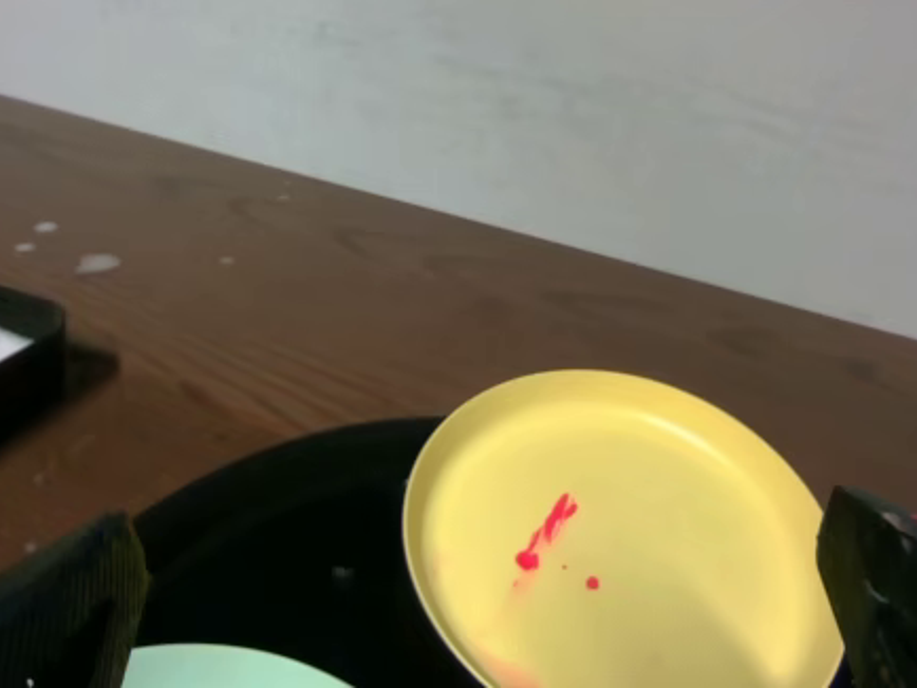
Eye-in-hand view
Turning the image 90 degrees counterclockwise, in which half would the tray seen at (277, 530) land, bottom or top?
Bottom.
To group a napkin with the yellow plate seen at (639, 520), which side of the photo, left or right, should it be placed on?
Right.
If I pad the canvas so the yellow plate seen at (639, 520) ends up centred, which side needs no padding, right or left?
Left.
